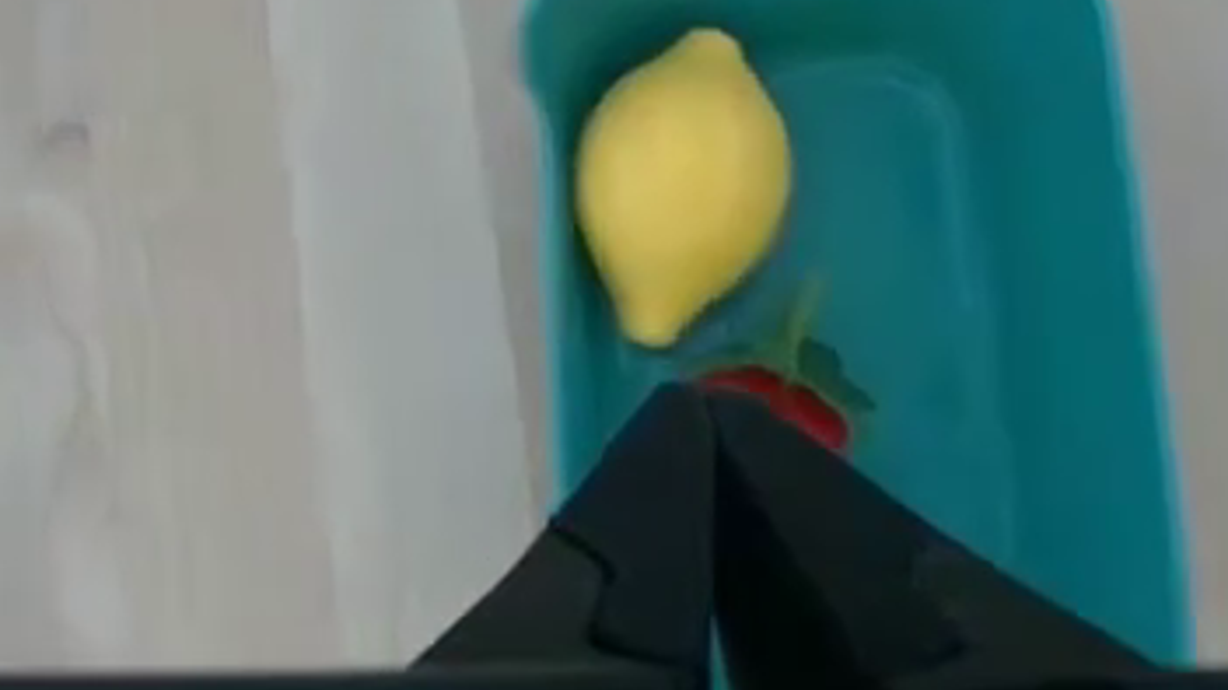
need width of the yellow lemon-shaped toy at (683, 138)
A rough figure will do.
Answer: The yellow lemon-shaped toy at (683, 138) is roughly 45 mm across.
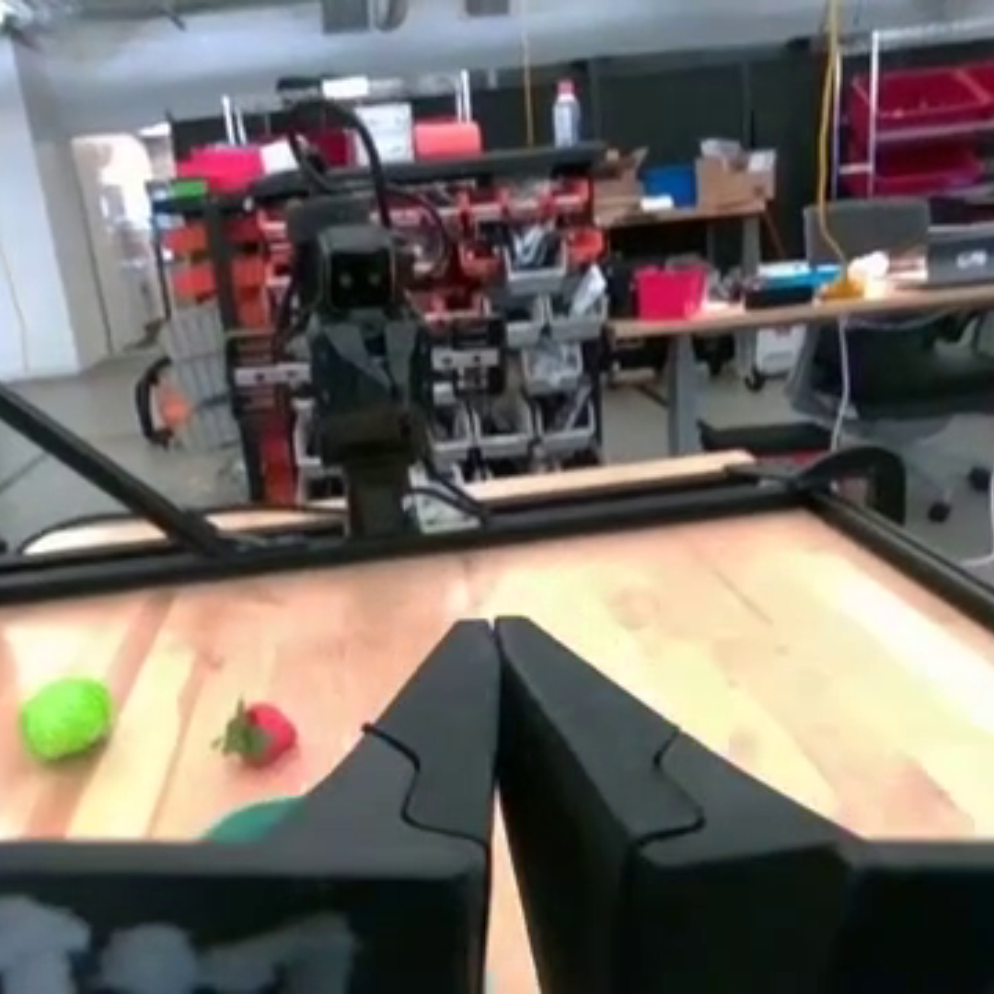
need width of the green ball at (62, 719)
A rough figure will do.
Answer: The green ball at (62, 719) is roughly 49 mm across.
